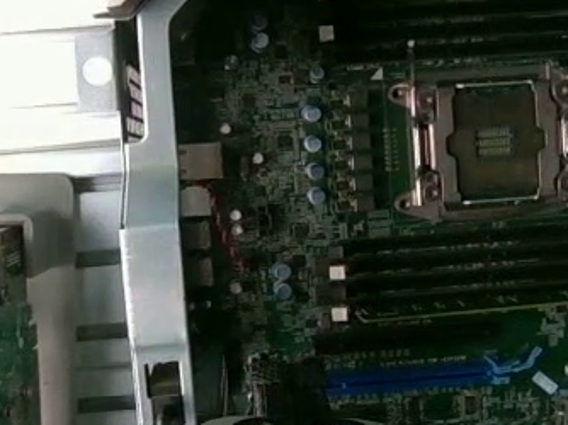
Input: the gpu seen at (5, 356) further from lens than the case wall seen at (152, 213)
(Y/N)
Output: Y
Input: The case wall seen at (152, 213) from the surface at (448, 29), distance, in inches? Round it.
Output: It comes to 8 inches.
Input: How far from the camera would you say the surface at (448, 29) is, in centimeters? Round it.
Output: About 34 centimeters.
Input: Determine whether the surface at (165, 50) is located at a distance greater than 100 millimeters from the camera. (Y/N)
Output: Y
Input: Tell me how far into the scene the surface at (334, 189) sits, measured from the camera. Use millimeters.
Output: The surface at (334, 189) sits about 339 millimeters away.
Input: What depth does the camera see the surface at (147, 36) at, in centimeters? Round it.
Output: Somewhere near 20 centimeters.
